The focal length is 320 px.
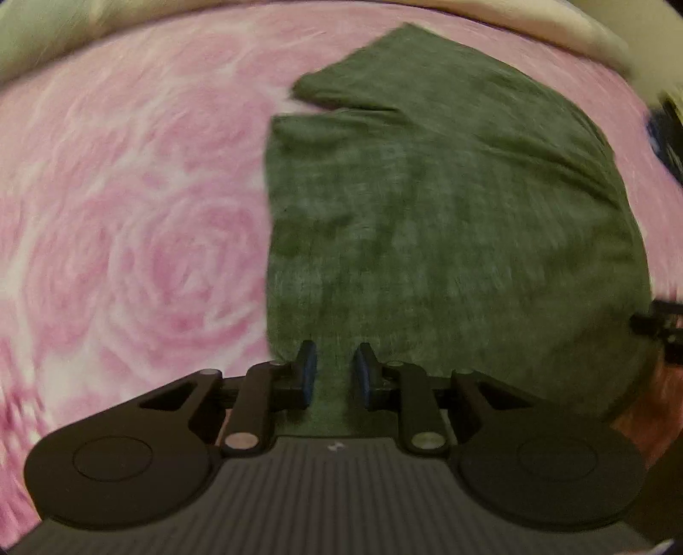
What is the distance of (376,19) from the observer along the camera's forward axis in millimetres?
368

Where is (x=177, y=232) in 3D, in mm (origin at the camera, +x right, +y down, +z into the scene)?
(-100, -26, 186)

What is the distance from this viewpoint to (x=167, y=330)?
15.9cm

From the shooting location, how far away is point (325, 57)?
0.30 metres

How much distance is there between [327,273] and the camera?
0.18m

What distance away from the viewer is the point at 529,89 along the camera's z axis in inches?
11.95

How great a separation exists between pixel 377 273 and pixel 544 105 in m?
0.33

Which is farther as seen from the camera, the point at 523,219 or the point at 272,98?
the point at 272,98

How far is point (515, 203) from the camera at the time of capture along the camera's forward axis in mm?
214

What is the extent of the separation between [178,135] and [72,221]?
4.40 inches

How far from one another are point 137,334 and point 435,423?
0.16 m

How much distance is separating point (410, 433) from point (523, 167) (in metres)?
0.26

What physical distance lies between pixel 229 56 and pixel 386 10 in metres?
0.30

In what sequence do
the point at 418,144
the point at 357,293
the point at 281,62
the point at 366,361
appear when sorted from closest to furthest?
1. the point at 366,361
2. the point at 357,293
3. the point at 418,144
4. the point at 281,62

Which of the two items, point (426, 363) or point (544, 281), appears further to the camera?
point (544, 281)

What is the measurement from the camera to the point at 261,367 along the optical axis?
0.10 m

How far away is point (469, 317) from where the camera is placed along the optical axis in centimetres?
17.1

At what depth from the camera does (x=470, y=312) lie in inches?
6.80

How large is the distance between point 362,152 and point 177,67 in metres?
0.25

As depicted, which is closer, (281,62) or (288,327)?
(288,327)

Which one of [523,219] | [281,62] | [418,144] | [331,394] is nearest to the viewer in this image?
[331,394]

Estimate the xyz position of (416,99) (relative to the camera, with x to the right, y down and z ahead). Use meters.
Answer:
(0.076, -0.165, 0.265)

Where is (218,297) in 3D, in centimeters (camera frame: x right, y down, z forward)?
(-6.5, 1.3, 17.0)
